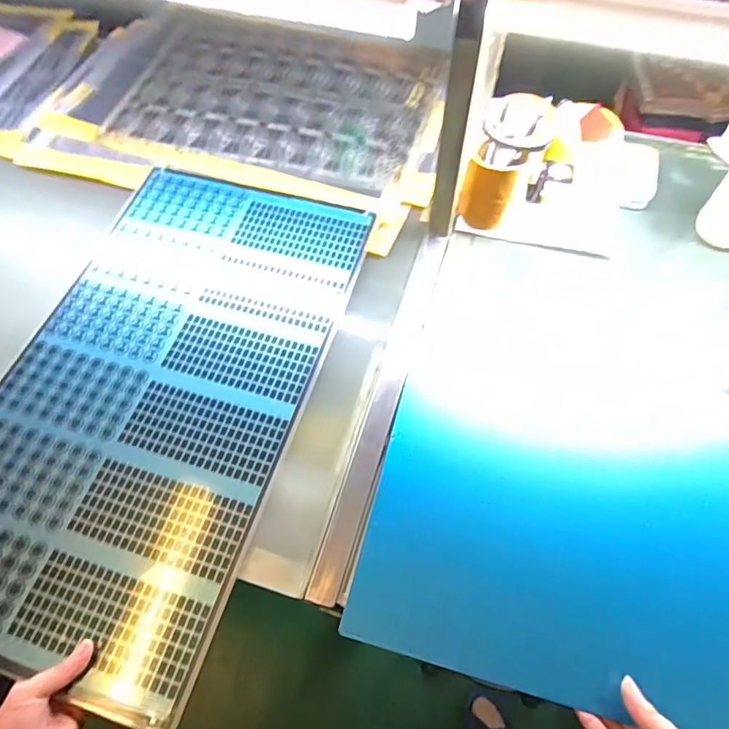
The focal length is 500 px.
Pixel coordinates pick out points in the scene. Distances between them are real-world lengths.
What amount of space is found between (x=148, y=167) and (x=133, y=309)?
0.263m

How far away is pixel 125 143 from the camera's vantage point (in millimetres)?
788

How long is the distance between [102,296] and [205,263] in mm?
137

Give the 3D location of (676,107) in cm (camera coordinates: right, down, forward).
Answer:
(80.6, -66.4, 131.2)

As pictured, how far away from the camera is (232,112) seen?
82.6 cm

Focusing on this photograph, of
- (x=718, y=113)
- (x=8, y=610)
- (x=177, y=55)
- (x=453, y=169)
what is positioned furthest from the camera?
(x=718, y=113)

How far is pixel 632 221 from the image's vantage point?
2.376 ft

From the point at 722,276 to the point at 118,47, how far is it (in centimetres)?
107.7

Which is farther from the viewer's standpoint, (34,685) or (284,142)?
(284,142)

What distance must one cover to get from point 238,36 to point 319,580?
94.9cm

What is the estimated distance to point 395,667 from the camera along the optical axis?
1.140m

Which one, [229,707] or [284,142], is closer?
[284,142]

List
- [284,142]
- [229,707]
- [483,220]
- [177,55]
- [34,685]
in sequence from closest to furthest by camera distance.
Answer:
[34,685]
[483,220]
[284,142]
[177,55]
[229,707]

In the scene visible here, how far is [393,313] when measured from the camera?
0.635m

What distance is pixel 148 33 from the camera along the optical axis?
94.8 centimetres

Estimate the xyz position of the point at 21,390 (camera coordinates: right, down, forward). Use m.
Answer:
(-0.398, 0.030, 0.581)

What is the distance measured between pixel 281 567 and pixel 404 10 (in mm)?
540

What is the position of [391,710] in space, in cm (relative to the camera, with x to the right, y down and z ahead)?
(6.1, 77.6, 110.5)

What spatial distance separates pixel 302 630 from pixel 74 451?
2.851ft

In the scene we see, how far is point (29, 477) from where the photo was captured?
53.2 centimetres

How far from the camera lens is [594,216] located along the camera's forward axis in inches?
28.61

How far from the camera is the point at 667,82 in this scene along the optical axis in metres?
1.313
